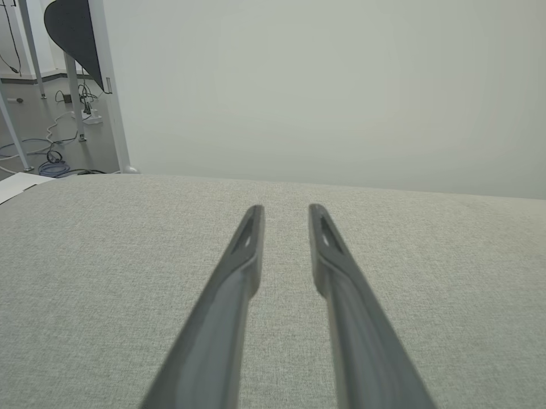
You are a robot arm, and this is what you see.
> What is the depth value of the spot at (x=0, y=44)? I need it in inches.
79.8 inches.
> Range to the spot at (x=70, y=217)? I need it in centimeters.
Roughly 33.1 centimeters from the viewpoint.
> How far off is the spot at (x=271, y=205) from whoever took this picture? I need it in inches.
That's 14.8 inches.
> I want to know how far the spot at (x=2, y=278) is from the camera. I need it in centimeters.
24.8 centimeters from the camera.
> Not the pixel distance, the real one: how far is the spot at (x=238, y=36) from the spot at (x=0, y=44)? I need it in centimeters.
roughly 272.8 centimeters
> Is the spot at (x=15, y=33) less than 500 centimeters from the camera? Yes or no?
yes
